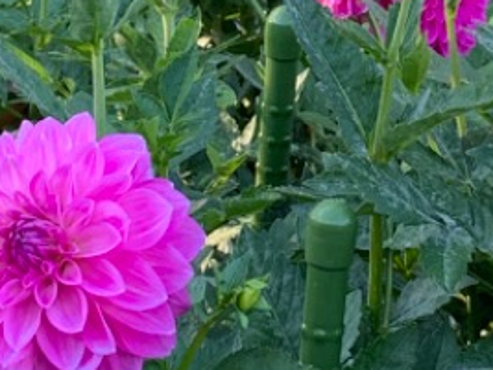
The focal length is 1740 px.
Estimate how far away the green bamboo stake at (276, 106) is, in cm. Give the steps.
Endpoints: (284, 6), (271, 186)
True span ≈ 10.9 cm
Apparent span = √((284 - 271)² + (186 - 6)²) = 180 px
Depth = focal length · true span / apparent span = 1740 · 10.9 / 180 = 105.4 cm
